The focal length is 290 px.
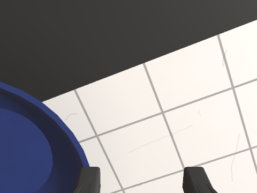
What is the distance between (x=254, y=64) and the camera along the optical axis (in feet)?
0.545

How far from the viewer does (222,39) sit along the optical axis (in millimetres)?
161

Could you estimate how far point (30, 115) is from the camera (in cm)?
17.0

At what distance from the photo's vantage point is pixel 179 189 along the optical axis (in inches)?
7.70

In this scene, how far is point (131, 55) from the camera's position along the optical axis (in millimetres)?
165

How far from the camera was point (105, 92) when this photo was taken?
0.172 metres

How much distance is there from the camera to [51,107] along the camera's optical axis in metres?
0.176

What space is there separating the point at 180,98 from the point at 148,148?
38mm

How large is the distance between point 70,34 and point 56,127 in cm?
5.1

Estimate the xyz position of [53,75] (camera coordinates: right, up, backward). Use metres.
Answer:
(-0.044, 0.012, -0.169)

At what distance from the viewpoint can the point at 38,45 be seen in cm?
16.3

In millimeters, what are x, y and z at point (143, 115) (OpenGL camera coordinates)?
(9, -11, -177)

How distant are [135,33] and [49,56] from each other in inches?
1.97

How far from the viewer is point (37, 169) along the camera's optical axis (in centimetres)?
18.6

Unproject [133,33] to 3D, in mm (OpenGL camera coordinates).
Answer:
(3, 34, -161)
